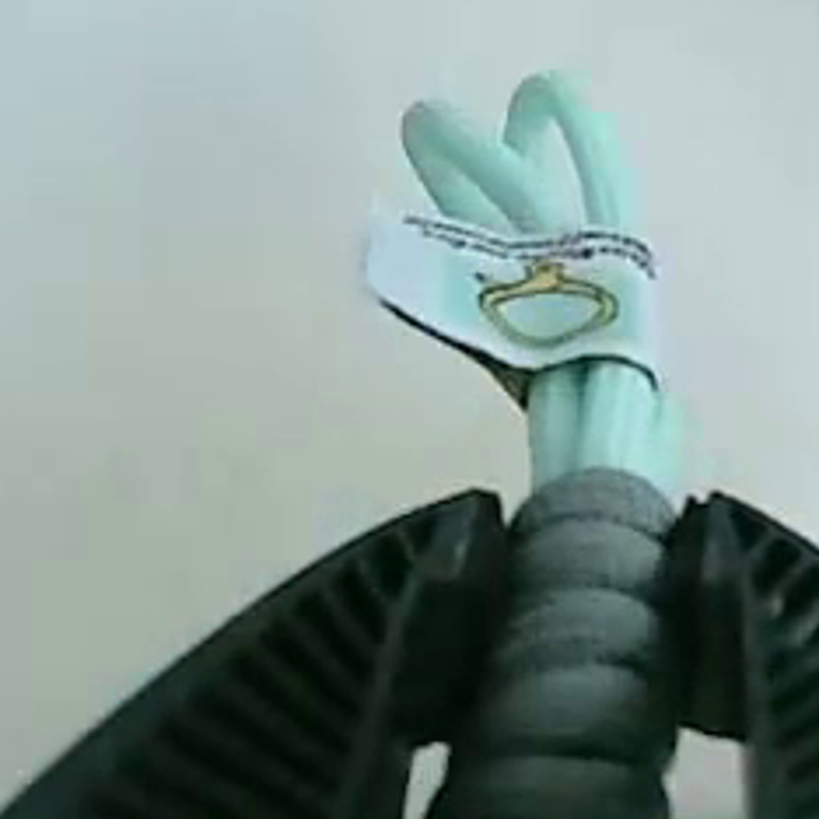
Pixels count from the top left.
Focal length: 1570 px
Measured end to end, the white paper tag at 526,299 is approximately 1.1 inches.
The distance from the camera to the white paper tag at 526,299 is 6.1 inches.
